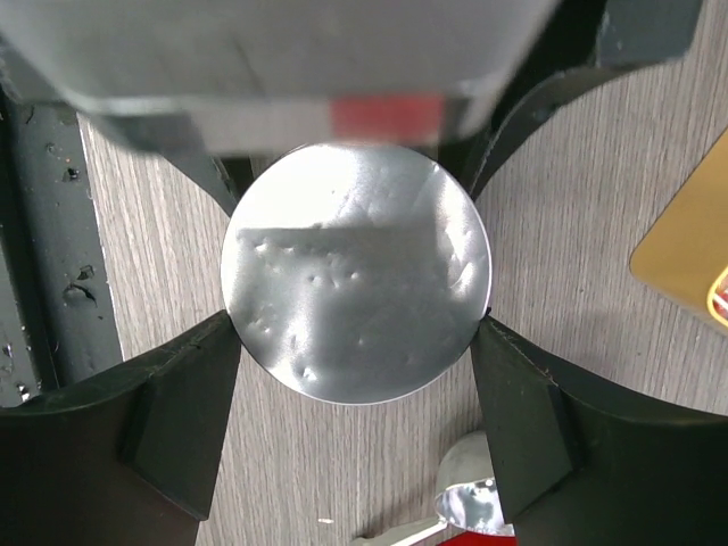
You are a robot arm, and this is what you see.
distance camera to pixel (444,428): 24.0 centimeters.
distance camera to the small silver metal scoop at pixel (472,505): 22.4 centimeters.
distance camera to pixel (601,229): 21.1 centimeters.
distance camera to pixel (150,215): 19.8 centimeters.
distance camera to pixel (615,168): 20.3 centimeters.
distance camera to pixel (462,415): 23.8 centimeters.
